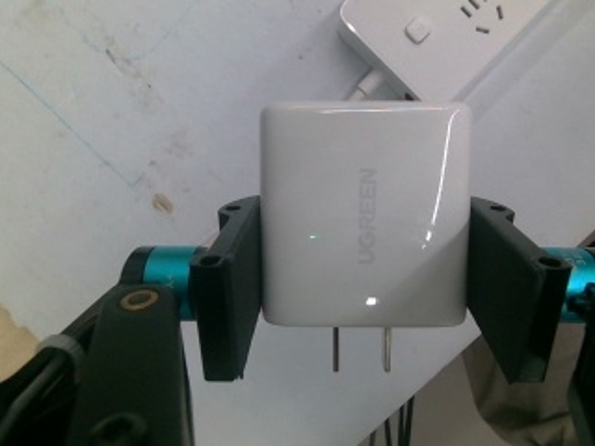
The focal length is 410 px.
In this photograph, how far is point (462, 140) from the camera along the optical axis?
90mm

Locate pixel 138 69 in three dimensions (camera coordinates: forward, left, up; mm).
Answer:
(280, 107, 104)

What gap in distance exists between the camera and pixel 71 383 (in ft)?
0.221

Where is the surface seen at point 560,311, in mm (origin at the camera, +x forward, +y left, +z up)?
(68, -46, -16)

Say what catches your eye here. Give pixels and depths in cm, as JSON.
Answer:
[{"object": "white charger plug", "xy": [363, 212], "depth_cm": 9.2}]

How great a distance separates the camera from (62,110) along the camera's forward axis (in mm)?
289

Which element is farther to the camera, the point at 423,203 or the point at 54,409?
the point at 423,203

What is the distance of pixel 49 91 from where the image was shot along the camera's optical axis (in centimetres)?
28.9

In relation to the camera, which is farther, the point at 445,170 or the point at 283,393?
the point at 283,393

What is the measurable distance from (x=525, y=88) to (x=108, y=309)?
0.276m

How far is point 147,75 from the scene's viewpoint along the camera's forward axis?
0.919 feet

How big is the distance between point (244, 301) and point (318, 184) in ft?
0.101

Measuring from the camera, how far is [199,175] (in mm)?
283

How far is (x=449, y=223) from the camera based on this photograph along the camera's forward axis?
9.1 centimetres

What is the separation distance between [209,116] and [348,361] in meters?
0.196

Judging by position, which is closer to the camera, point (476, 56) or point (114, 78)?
point (476, 56)

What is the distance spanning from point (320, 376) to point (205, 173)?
164 mm

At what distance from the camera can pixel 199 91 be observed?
0.910 feet
